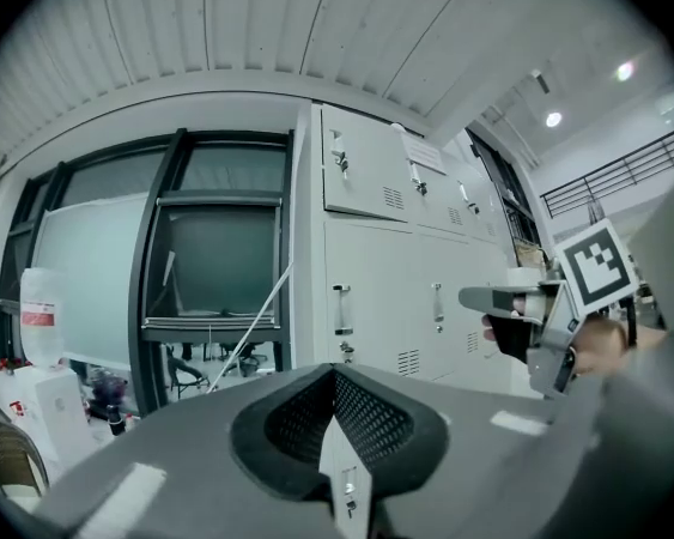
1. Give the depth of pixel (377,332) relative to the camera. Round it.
39 cm.
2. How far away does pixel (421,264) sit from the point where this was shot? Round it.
48 cm.
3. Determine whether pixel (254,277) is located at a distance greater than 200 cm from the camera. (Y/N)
N.
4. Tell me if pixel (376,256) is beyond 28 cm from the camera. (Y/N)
Y.
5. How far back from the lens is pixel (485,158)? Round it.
288 cm.
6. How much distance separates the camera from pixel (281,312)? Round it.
96 cm.
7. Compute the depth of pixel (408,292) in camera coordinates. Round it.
44 cm.
